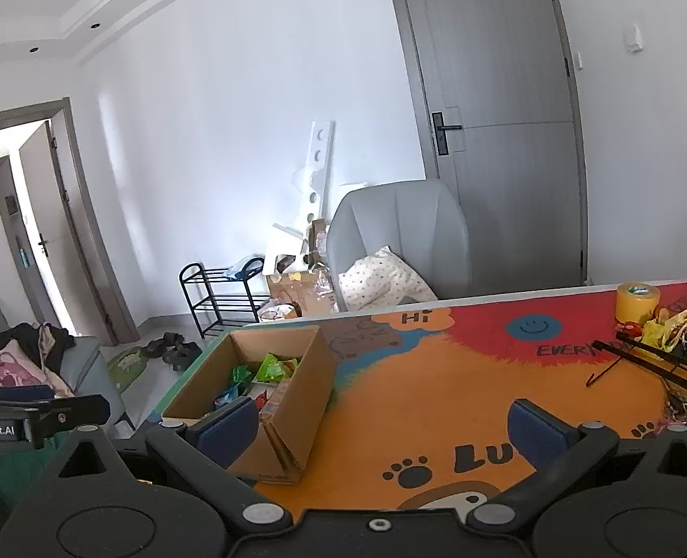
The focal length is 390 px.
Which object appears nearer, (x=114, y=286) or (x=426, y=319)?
(x=426, y=319)

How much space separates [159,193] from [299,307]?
1396 millimetres

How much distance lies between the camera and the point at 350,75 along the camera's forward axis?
1968 millimetres

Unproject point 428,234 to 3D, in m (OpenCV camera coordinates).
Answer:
(0.276, -0.149, 1.273)

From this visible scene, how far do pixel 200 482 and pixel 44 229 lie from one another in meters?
3.765

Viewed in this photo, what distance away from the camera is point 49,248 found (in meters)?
2.771

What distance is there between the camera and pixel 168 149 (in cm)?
243.7

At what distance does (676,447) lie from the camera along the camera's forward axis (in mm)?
60

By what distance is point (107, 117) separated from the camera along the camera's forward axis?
8.075 feet

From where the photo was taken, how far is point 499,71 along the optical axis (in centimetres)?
175.3

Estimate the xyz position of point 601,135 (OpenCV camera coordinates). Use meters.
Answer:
(1.159, -0.691, 1.445)

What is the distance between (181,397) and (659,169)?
143.3 centimetres

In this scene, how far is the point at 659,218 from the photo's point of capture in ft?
3.329

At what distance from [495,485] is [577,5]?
1990 millimetres

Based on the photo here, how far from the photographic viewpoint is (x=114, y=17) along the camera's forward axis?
2.027 m

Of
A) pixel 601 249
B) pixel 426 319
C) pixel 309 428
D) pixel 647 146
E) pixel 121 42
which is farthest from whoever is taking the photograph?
pixel 121 42

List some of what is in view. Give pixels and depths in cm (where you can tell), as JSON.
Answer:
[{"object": "yellow tape roll", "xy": [636, 301], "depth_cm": 50.2}, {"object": "black wire rack", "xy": [669, 364]}, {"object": "orange mat", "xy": [437, 391], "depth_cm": 51.5}]
